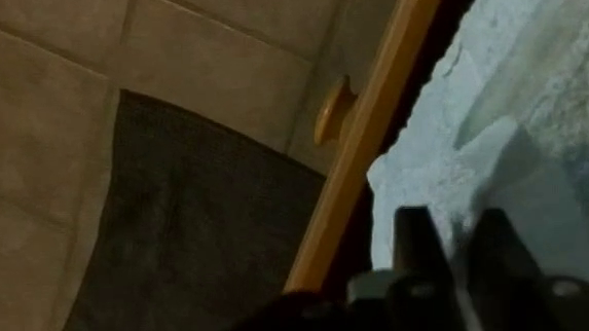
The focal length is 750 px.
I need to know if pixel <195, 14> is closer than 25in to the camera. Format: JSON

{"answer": false}

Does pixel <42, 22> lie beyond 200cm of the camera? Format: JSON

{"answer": false}

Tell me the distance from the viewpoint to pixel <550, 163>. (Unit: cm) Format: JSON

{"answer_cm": 21.0}

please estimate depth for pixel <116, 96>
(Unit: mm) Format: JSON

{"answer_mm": 1304}

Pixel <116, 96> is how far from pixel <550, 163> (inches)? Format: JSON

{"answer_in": 45.8}

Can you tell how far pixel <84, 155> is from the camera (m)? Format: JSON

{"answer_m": 1.364}

